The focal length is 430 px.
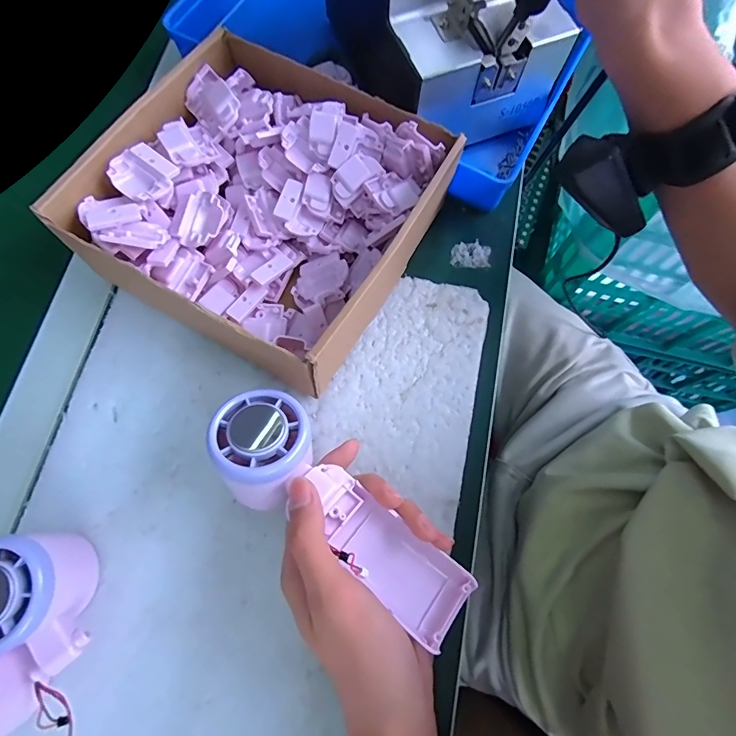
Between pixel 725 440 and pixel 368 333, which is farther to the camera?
pixel 725 440

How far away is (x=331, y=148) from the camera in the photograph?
297 mm

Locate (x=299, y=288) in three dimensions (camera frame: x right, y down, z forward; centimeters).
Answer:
(-4.9, -5.7, 30.9)

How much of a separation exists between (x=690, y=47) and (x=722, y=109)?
0.038 meters

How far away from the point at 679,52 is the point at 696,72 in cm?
1.6

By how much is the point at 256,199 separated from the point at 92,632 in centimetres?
28.8

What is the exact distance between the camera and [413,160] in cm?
29.8

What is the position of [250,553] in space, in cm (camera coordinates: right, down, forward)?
(-7.5, 11.8, 27.4)

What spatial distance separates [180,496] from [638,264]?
52.9 cm

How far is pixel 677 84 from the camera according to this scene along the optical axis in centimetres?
21.7

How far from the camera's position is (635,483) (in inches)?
14.29

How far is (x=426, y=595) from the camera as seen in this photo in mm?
229

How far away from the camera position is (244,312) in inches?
11.44

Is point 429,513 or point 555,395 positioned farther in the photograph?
point 555,395

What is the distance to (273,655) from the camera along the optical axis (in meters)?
0.259

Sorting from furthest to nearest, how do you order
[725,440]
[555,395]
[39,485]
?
[555,395], [725,440], [39,485]

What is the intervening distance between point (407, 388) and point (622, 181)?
18.3cm

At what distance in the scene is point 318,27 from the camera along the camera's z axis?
0.399 m

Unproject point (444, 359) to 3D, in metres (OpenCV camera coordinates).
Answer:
(0.055, -0.006, 0.313)

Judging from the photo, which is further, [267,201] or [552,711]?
[552,711]

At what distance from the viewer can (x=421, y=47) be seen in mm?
295

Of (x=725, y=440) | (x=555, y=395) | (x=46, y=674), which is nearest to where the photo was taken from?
(x=46, y=674)

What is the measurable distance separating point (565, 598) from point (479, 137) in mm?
383
